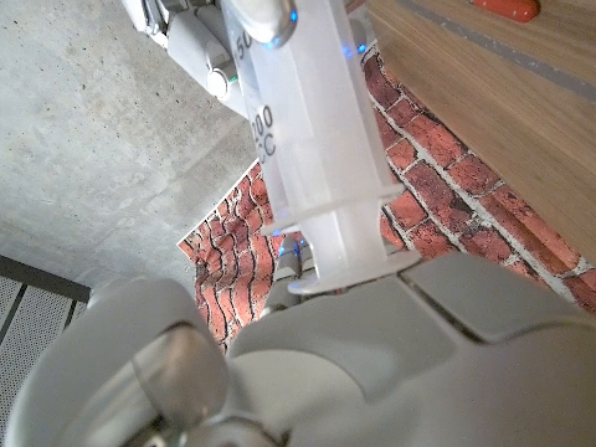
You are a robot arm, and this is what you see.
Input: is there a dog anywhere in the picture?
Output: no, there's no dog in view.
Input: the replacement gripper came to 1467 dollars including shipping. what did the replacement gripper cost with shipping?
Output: 1467 dollars
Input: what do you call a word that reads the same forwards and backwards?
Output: it's called a palindrome.
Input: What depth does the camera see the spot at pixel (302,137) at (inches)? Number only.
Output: 4
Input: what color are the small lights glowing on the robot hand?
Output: mostly blue
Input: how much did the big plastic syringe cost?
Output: can't tell from the photo
